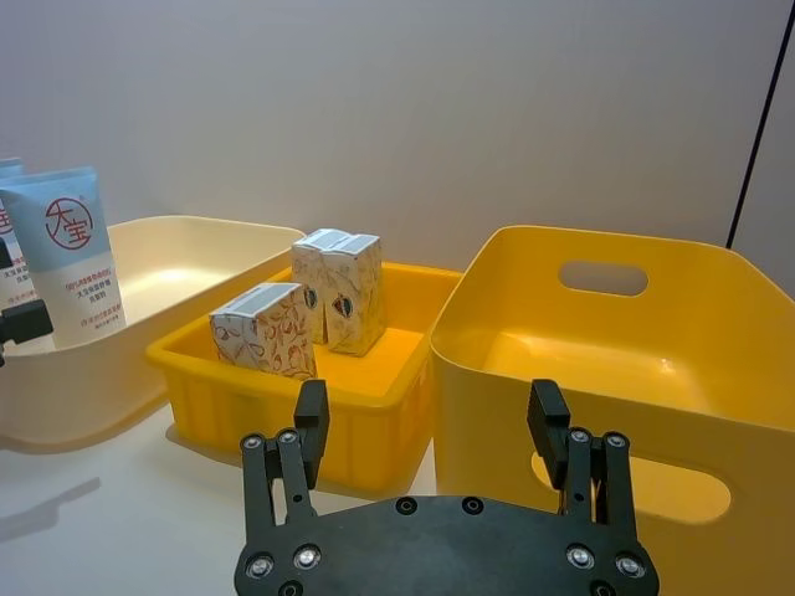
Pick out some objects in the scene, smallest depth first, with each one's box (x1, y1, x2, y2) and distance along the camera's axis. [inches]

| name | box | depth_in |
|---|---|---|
| large yellow plastic bin | [147, 263, 461, 493] | 10.9 |
| small patterned box | [210, 283, 317, 380] | 12.1 |
| blue white squeeze tube | [0, 168, 125, 348] | 13.6 |
| large yellow plastic bin | [431, 227, 795, 595] | 17.0 |
| small patterned box | [322, 235, 385, 355] | 17.1 |
| small patterned box | [292, 228, 349, 344] | 17.8 |
| cream plastic bin | [0, 216, 303, 451] | 25.7 |

